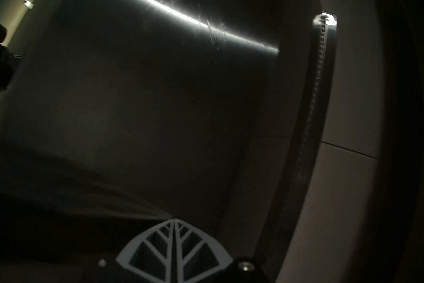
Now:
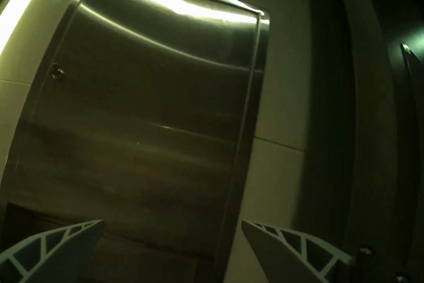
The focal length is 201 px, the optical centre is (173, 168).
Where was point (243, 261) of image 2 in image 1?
[291, 265]
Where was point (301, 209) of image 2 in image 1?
[363, 220]
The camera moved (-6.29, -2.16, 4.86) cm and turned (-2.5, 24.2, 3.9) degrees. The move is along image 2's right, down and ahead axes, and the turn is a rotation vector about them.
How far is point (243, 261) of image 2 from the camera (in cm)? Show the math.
Match in image 1: (291, 265)
Lens distortion: too large to triangulate
Depth ≈ 36.7 cm
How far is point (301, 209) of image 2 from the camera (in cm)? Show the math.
Match in image 1: (363, 220)
Lens distortion: too large to triangulate
Depth ≈ 38.4 cm
